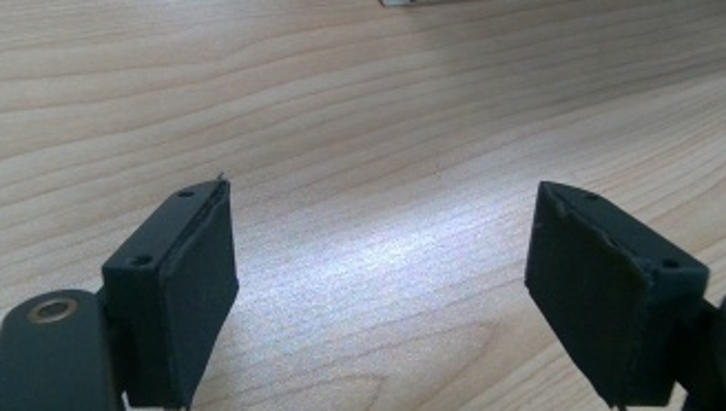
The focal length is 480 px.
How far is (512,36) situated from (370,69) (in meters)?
0.076

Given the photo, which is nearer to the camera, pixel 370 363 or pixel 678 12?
pixel 370 363

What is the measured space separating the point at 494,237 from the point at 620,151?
7.9cm

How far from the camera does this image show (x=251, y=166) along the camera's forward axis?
0.151 m

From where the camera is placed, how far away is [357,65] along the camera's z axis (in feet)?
0.610

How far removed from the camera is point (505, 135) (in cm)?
18.6

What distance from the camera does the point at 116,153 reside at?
14.2 centimetres

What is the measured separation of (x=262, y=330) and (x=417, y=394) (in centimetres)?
4.5

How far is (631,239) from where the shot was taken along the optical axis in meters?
0.078

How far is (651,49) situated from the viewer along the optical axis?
0.794ft

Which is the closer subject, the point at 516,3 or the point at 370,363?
the point at 370,363

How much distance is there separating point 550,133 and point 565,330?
0.388 ft

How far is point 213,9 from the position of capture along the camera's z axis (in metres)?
0.183

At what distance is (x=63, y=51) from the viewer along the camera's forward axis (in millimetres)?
157

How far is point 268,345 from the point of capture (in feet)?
0.407

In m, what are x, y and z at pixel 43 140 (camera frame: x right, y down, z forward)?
(-0.095, -0.019, 0.139)

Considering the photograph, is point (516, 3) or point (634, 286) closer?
point (634, 286)

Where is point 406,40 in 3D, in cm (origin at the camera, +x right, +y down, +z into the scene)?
(1.8, -6.8, 20.0)

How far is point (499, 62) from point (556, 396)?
136 mm

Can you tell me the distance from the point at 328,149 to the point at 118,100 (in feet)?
0.227

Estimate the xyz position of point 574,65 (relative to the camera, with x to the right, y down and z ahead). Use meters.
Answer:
(0.095, -0.063, 0.220)

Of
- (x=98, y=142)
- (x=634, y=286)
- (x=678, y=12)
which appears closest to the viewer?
(x=634, y=286)

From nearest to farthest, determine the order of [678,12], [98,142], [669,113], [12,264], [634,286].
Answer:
[634,286] → [12,264] → [98,142] → [669,113] → [678,12]
